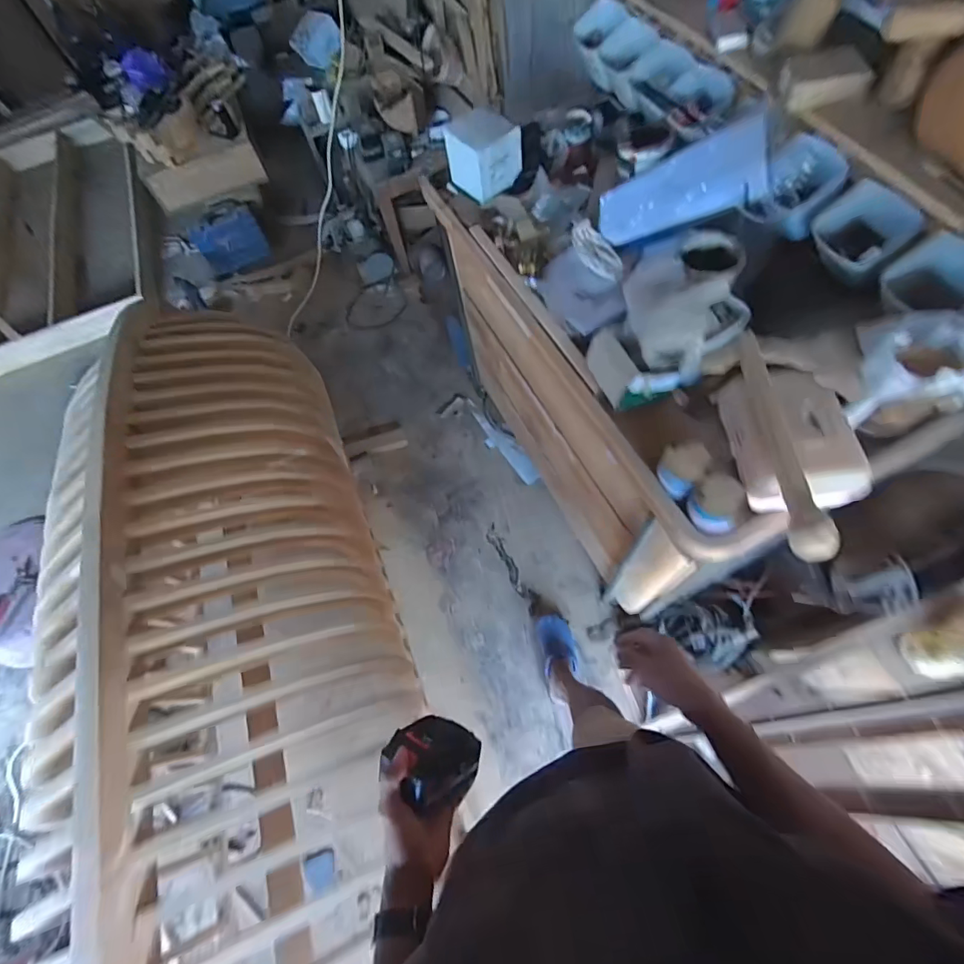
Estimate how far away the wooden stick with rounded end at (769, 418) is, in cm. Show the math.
Edge pixels: (738, 348), (828, 561)
Real size ≈ 32.1 cm
Size in pixels = √((828 − 738)² + (561 − 348)²) = 231 px
Focal length ≈ 460 px
Depth = focal length × real size / size in pixels = 460 × 32.1 / 231 = 63.9 cm
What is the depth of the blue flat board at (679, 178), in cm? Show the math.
Edge pixels: (603, 237), (769, 145)
Real size ≈ 36.0 cm
Size in pixels = √((769 − 603)² + (237 − 145)²) = 190 px
Depth = focal length × real size / size in pixels = 460 × 36.0 / 190 = 87.2 cm
